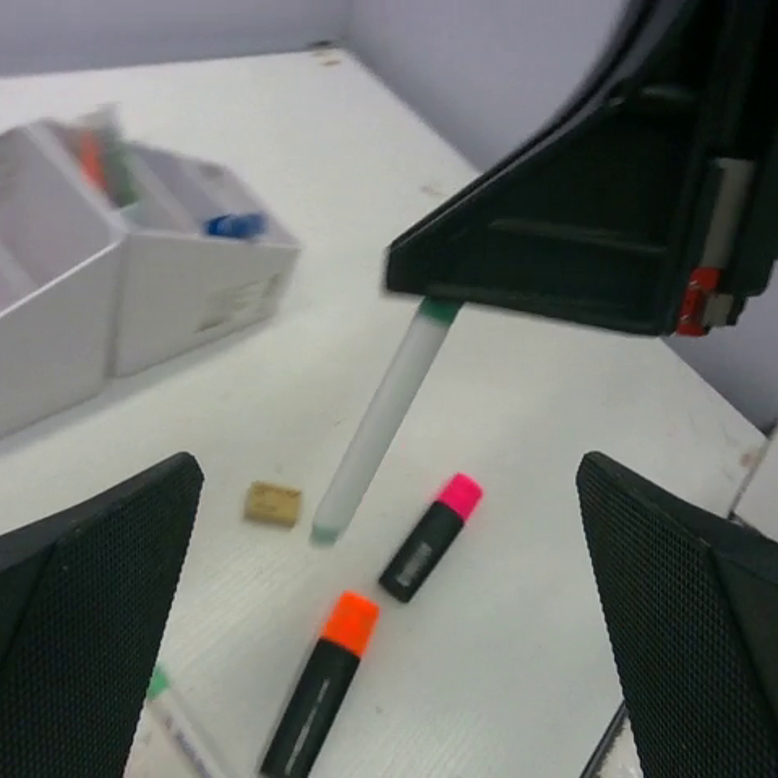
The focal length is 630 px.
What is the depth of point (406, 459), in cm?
46.7
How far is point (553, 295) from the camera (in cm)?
19.4
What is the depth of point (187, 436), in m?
0.408
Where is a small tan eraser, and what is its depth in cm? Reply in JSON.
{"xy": [273, 503], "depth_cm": 39.9}
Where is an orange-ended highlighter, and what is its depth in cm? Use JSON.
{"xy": [316, 697], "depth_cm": 34.0}
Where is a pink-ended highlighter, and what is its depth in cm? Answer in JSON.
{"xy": [435, 530], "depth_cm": 42.5}
